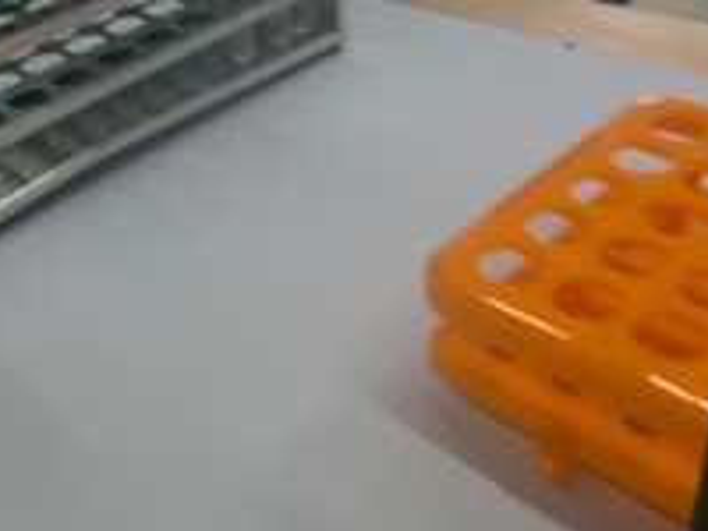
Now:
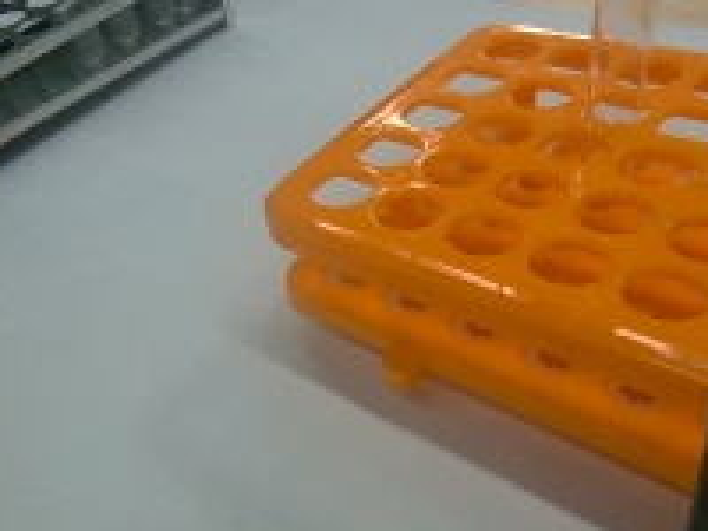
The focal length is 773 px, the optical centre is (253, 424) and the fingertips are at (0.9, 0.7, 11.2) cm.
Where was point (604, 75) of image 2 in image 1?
out of view
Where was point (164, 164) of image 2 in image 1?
[277, 193]
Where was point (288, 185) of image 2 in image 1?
[452, 250]
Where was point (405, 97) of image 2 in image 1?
[569, 167]
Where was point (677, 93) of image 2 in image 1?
out of view
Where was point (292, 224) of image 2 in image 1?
[450, 291]
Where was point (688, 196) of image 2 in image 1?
out of view
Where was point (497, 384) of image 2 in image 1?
[659, 486]
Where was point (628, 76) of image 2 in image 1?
out of view
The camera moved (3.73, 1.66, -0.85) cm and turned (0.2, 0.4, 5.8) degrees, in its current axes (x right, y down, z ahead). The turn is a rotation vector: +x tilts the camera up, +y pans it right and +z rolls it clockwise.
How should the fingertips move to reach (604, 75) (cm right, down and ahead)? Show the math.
Same point in image 1: out of view, so can't triangulate
Depth by eye: about 21.4 cm
Right of the camera: about 9.8 cm
Down from the camera: about -9.8 cm
From the fingertips = (right, down, depth) - fingertips = (9.8, -9.8, 21.4) - (0.9, 0.7, 11.2) = (8.9, -10.5, 10.2) cm
Between the fingers? no
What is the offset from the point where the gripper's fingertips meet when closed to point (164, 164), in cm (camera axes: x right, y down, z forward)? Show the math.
Same point in image 1: (277, 193)
Lens distortion: small
Without the rotation = (277, 193) rotated by (-0.2, -0.4, -5.8) degrees = (248, 195)
Shift in x = 248 - 164 = 84 px
Pixels from centre = 248 - 253 = -5 px
Depth = (focal length * move right - pixels from centre * move ahead) / shift = (773 * 3.73 - (-5) * (-0.85)) / 84 = (2883.29 - 4.25) / 84 = 2879.04 / 84 = 34.3 cm
Right of the camera = (x - centre x) * depth / focal length = (164 - 253) * 34.3 / 773 = -3.9 cm
Down from the camera = (y - centre y) * depth / focal length = (164 - 424) * 34.3 / 773 = -11.5 cm
From the fingertips = (right, down, depth) - fingertips = (-3.9, -11.5, 34.3) - (0.9, 0.7, 11.2) = (-4.8, -12.2, 23.1) cm
Between the fingers? no
